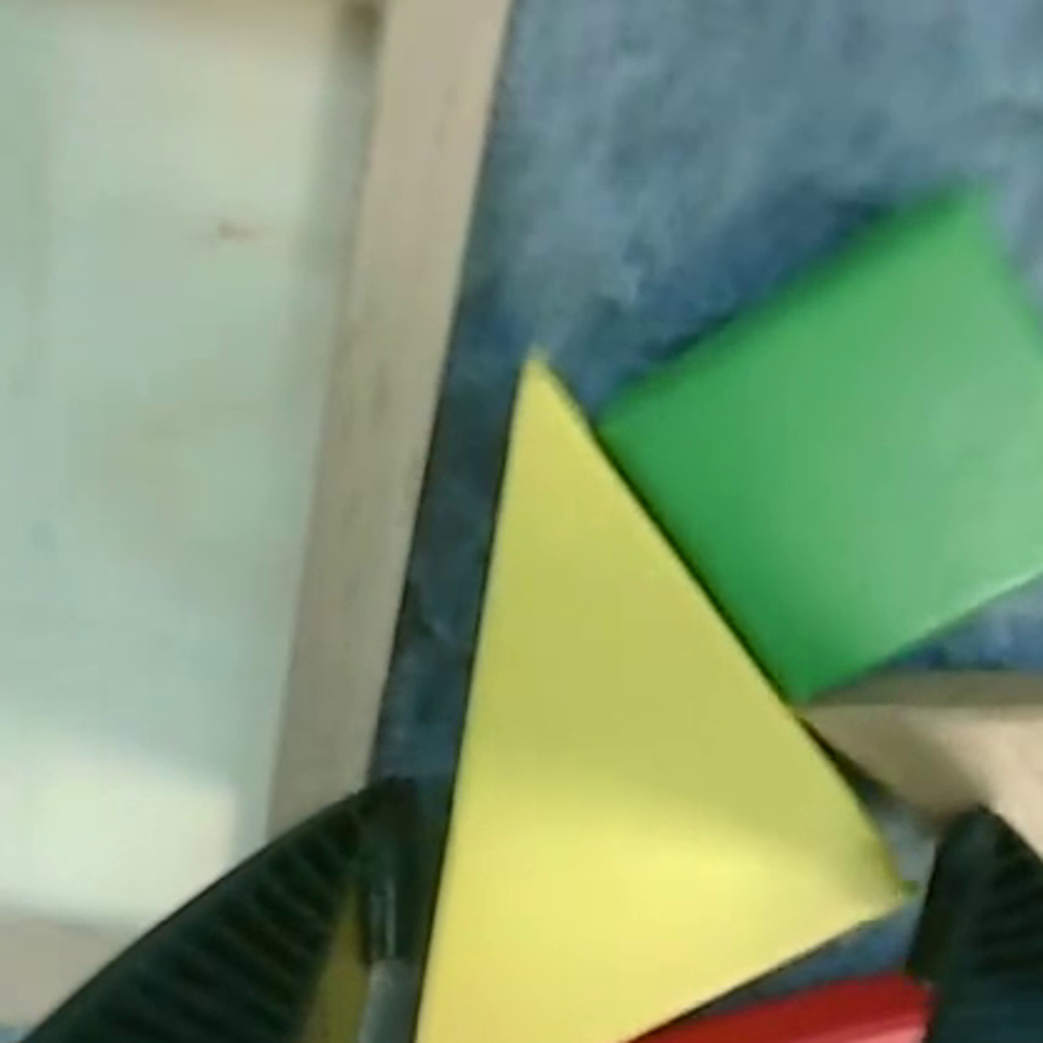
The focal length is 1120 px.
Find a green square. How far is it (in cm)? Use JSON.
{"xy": [871, 456], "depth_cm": 9.8}
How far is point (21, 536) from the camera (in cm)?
11.3
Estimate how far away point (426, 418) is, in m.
0.100
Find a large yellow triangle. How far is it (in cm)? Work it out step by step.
Location: (654, 844)
Edge pixels: (464, 752), (861, 814)
Apparent span = √((861 − 464)² + (814 − 752)²) = 402 px
Physical span ≈ 4.0 cm
Distance from the camera = focal length × physical span ÷ apparent span = 1120 × 4.0 ÷ 402 = 11.1 cm
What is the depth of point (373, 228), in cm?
9.4
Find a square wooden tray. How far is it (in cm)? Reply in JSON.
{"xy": [53, 298], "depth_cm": 10.3}
